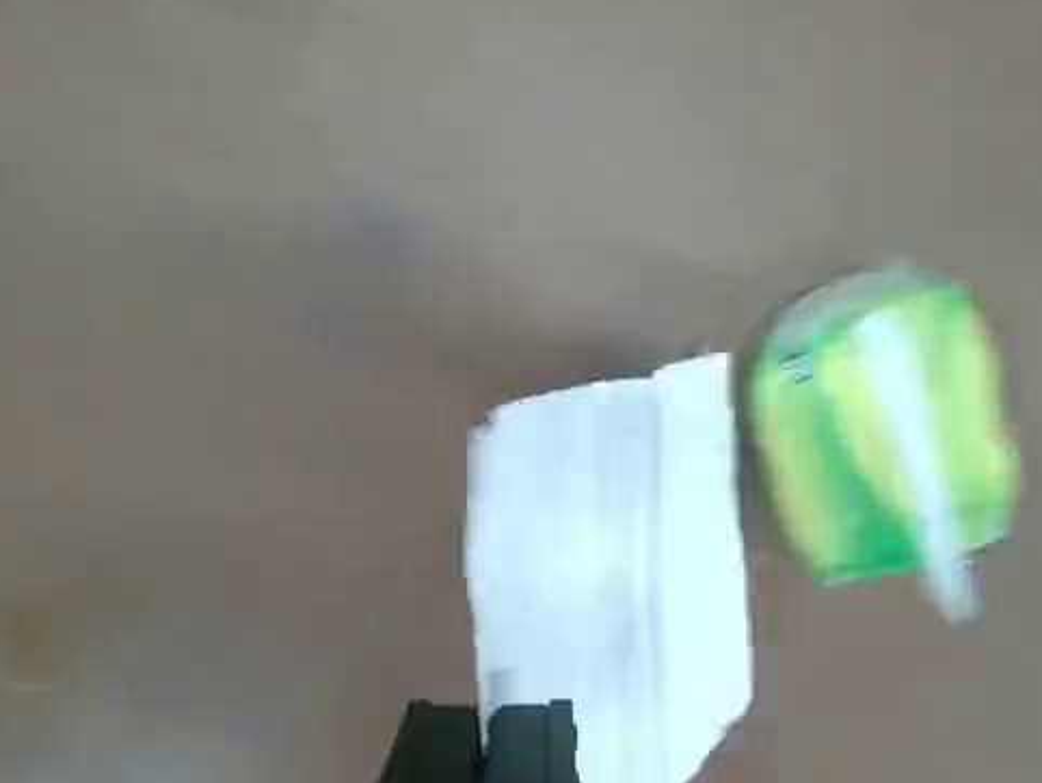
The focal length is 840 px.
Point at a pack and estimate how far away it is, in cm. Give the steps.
Position in the image: (883, 433)
Edge pixels: (845, 277), (913, 572)
Size in pixels = √((913 − 845)² + (572 − 277)²) = 303 px
Real size ≈ 14.6 cm
Depth = focal length × real size ÷ size in pixels = 840 × 14.6 ÷ 303 = 40.5 cm
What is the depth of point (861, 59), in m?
0.392
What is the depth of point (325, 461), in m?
0.445
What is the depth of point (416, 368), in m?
0.432
